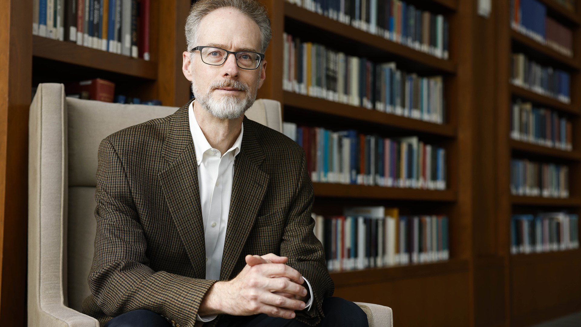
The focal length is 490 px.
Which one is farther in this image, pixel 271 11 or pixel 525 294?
pixel 525 294

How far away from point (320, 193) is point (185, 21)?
970 millimetres

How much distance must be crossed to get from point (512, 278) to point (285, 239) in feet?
8.71

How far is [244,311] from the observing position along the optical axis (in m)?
1.02

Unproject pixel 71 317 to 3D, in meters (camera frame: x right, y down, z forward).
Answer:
(-0.44, 0.31, 1.00)

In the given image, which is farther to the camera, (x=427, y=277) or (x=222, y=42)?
(x=427, y=277)

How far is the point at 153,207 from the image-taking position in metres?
1.19

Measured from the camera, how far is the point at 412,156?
2.90 m

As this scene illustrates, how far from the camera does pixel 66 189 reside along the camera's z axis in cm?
132

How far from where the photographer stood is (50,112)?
131 centimetres

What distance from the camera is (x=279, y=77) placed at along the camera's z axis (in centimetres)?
212

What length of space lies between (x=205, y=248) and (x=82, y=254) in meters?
0.42

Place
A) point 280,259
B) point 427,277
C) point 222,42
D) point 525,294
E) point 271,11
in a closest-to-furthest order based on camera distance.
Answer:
point 280,259, point 222,42, point 271,11, point 427,277, point 525,294

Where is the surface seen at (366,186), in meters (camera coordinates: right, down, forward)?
(0.39, 0.12, 2.56)

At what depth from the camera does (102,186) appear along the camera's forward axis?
116 centimetres

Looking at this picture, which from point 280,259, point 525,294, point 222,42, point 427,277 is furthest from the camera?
point 525,294

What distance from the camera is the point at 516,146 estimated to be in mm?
3566

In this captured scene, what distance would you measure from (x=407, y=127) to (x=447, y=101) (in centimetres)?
55

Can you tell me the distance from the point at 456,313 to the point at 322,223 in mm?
1162

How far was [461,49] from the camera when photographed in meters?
3.11

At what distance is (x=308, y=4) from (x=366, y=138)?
2.49 ft

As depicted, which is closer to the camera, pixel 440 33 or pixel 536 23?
pixel 440 33

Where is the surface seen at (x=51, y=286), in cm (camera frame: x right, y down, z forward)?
(-59, 30, 122)
